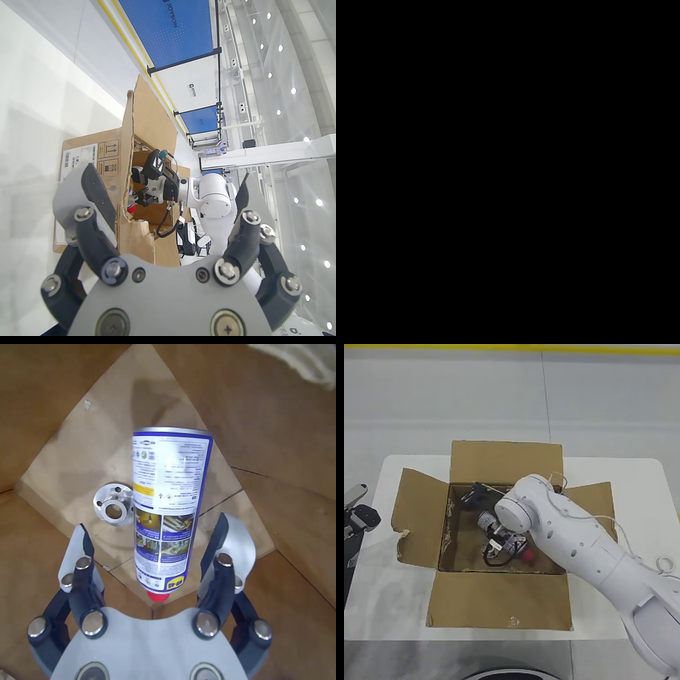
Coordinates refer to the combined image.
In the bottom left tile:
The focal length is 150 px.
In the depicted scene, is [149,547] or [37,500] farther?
[37,500]

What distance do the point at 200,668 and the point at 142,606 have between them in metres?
0.247

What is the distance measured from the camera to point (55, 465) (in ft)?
0.550

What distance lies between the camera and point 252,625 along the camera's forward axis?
0.236 feet

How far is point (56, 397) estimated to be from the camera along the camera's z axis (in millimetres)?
113

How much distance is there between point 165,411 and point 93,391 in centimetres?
7.5

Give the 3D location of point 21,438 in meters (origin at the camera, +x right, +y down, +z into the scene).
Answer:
(-0.127, -0.063, 0.116)

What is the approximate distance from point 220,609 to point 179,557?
0.264ft

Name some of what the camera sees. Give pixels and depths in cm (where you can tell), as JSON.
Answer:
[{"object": "metal ring", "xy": [113, 504]}, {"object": "spray can", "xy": [168, 510], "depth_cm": 12.2}]

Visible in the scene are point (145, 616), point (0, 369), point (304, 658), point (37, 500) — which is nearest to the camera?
point (0, 369)

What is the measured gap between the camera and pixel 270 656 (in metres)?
0.143

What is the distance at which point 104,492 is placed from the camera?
18.1 cm

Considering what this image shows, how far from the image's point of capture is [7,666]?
92mm

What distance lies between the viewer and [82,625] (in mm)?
53

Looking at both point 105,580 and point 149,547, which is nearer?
point 149,547

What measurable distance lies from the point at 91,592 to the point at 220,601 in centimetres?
5.9

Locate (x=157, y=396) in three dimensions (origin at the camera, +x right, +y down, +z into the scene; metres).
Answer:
(-0.011, -0.114, 0.148)

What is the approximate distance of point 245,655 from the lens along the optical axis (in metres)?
0.062
